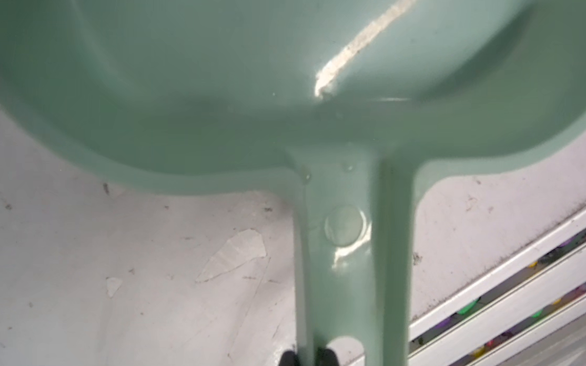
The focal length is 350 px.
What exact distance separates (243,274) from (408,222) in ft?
0.25

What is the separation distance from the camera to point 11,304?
0.449 ft

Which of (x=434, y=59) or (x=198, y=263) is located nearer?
(x=434, y=59)

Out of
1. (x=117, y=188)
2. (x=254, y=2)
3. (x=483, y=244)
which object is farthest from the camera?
(x=483, y=244)

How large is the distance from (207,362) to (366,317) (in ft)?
0.32

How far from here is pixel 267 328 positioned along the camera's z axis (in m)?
0.15

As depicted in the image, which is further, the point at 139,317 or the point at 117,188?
the point at 139,317

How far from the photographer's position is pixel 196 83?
95 mm

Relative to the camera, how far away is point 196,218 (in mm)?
124

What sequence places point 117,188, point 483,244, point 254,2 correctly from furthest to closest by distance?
point 483,244 → point 117,188 → point 254,2

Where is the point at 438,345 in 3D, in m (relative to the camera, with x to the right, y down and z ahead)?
(0.071, 0.074, 0.172)

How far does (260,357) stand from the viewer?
16.0 cm

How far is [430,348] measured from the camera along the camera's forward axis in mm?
172

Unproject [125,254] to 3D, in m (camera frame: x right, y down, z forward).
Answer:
(-0.059, 0.023, 0.130)

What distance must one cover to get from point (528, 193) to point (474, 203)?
2.1cm

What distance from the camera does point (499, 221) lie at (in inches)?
5.28

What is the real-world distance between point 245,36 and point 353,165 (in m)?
0.04

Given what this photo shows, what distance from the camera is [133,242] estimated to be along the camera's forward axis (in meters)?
0.13

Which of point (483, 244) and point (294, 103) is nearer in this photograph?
point (294, 103)

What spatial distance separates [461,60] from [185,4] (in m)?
0.08

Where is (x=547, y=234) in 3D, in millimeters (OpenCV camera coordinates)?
(107, 20, 144)

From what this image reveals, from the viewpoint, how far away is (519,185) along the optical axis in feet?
0.42

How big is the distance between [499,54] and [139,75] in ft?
0.33
